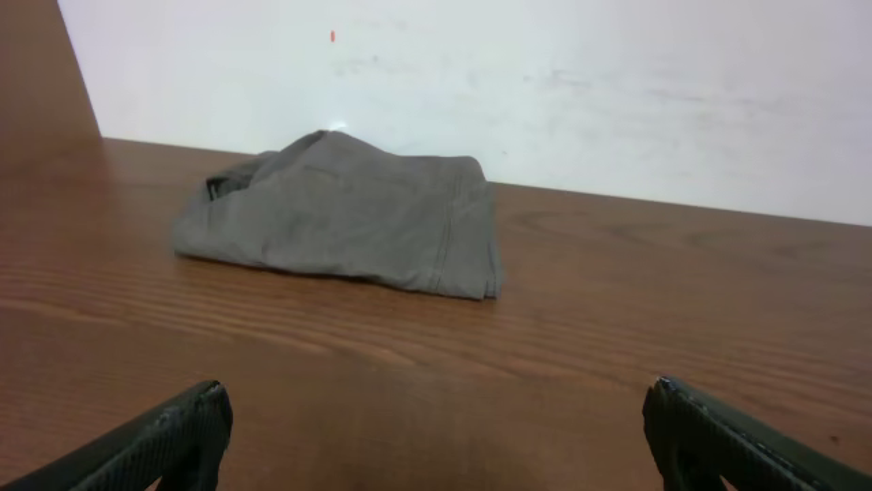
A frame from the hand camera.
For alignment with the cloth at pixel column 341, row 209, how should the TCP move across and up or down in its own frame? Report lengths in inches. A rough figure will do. 4 in left; 4 in down
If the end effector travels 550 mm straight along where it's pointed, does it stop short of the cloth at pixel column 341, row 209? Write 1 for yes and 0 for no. 0
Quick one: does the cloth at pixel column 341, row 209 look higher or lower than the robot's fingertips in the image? higher
